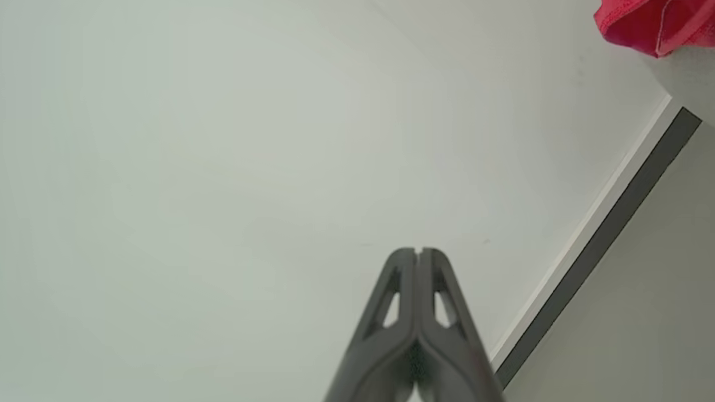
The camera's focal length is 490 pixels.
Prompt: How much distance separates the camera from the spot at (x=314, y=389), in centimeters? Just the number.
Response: 91.5

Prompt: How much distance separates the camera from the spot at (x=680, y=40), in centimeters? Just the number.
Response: 26.8

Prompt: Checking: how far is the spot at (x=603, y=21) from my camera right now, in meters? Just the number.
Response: 0.283

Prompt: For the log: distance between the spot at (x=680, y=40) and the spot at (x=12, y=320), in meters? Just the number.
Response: 0.993

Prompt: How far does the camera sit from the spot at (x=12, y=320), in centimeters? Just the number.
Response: 85.1

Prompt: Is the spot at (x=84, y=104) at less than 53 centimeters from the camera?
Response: no

